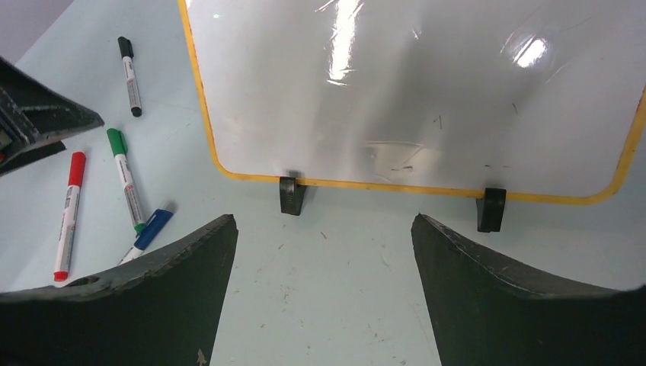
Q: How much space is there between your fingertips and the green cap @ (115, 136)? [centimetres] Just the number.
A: 32.0
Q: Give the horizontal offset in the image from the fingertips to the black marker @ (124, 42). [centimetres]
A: 26.3 left
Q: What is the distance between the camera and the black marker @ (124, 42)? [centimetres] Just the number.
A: 42.3
